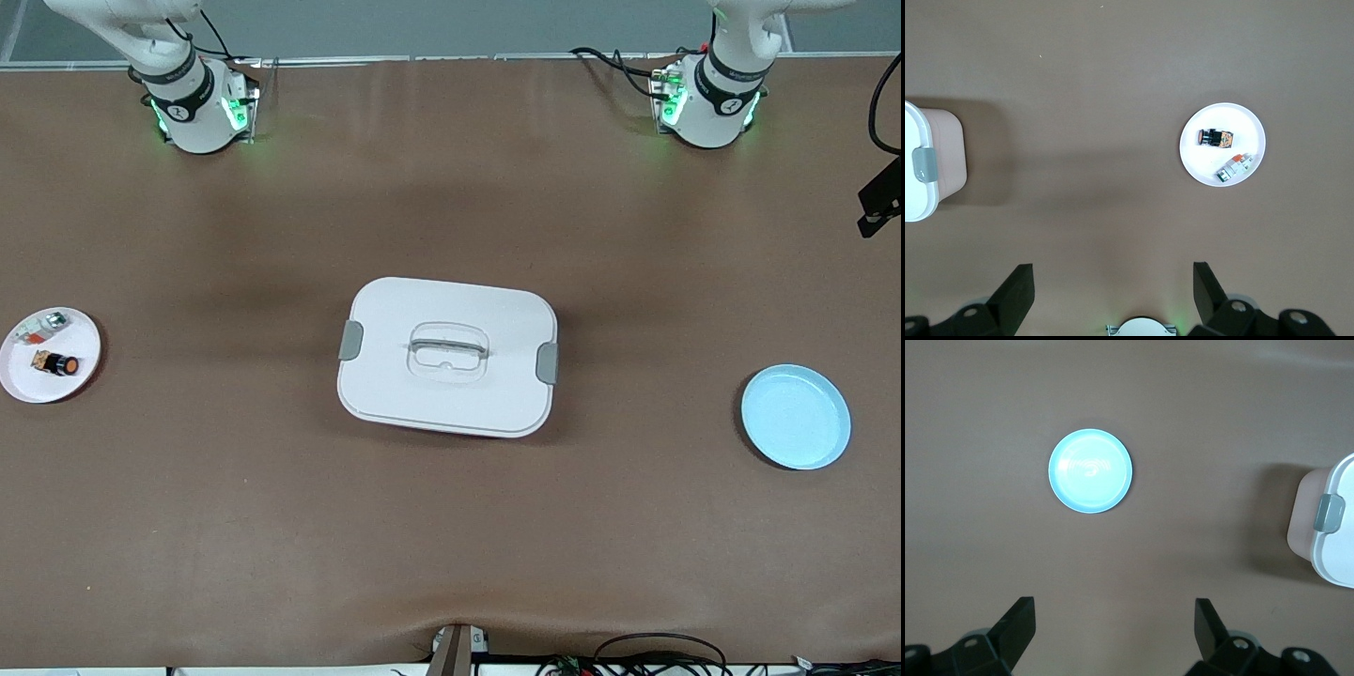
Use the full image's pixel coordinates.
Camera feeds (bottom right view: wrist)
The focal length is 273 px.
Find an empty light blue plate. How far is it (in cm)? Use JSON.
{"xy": [1090, 472], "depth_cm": 61.2}
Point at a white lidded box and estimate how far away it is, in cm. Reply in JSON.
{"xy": [1333, 521], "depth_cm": 45.5}
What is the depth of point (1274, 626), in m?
0.63
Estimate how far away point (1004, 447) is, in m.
0.62
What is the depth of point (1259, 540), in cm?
61.9
